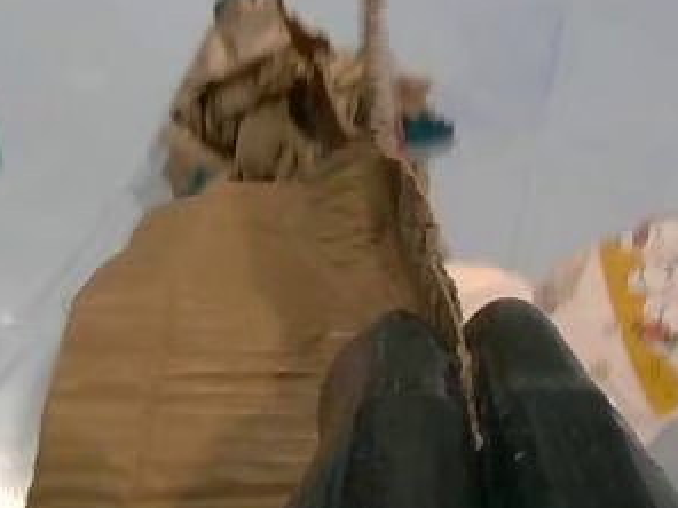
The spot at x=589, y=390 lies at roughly 75 mm from the camera.
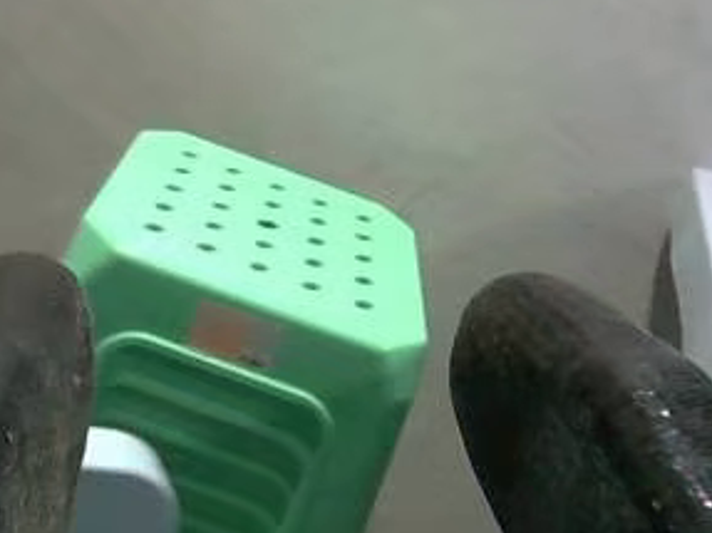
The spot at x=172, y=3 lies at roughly 952 mm from the camera.
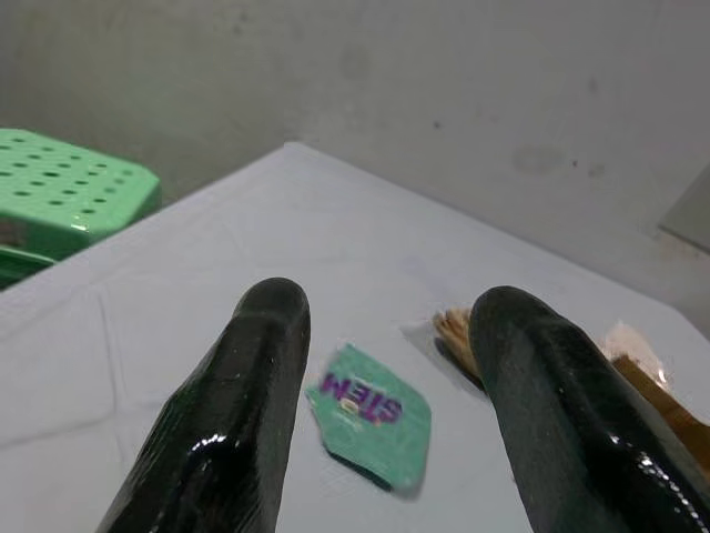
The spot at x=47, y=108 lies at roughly 861 mm from the camera.
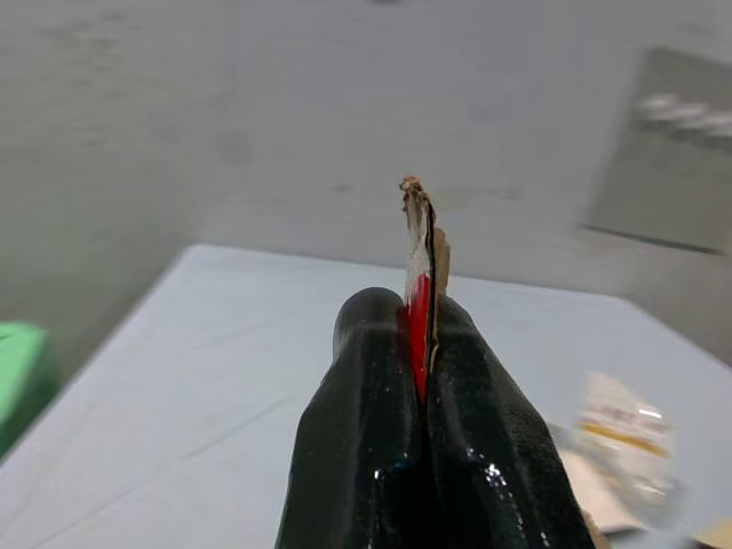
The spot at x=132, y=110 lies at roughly 786 mm from the camera.
